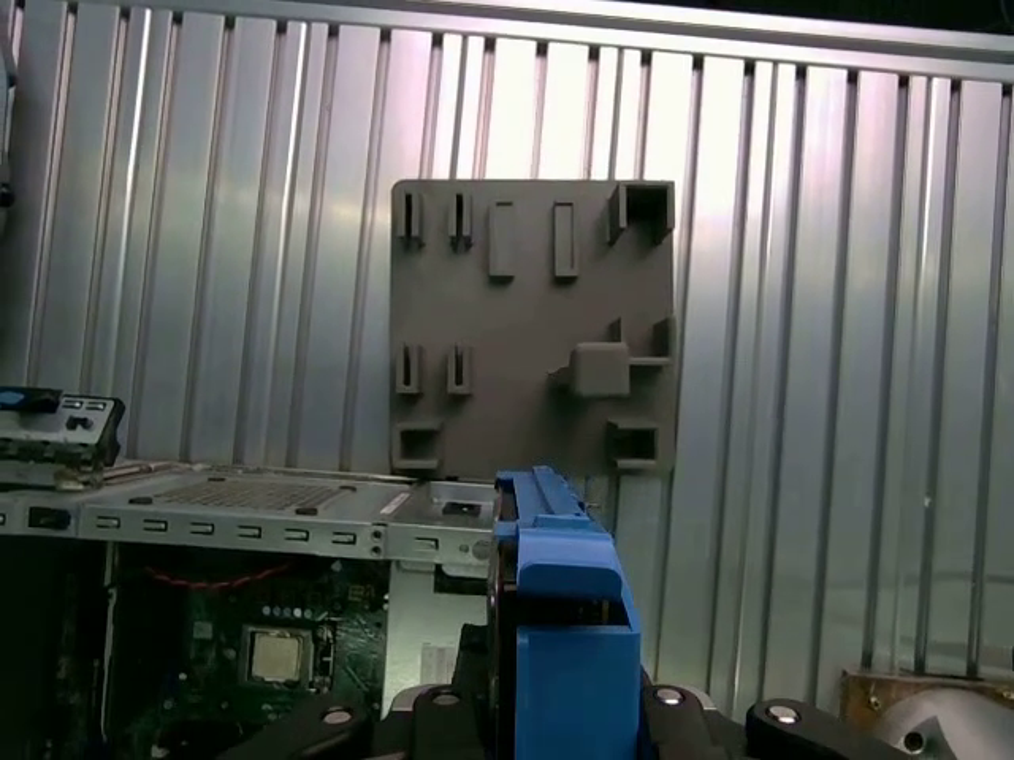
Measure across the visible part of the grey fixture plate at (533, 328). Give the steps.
Real size ≈ 20.1 cm
Edges: (390, 330), (674, 330)
Size in pixels = 674 − 390 = 284 px
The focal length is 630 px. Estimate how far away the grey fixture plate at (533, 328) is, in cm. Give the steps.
Distance from the camera = focal length × real size / size in pixels = 630 × 20.1 / 284 = 44.6 cm
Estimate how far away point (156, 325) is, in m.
0.461
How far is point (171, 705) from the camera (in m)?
0.435
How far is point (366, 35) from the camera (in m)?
0.471
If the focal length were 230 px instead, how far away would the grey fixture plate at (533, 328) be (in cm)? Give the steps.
Distance from the camera = focal length × real size / size in pixels = 230 × 20.1 / 284 = 16.3 cm
